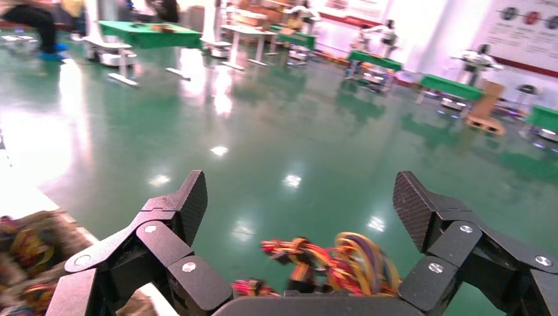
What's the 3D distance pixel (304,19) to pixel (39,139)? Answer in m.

Straight line: 4.75 meters.

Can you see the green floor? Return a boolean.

true

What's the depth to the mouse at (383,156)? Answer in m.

I don't see a mouse.

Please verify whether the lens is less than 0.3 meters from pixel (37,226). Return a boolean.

false

